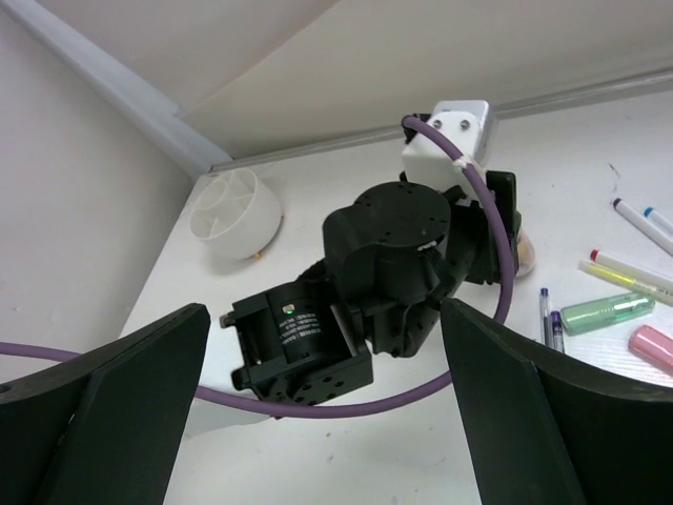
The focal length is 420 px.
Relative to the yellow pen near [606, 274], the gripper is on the left.
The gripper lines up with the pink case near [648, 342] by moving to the right.
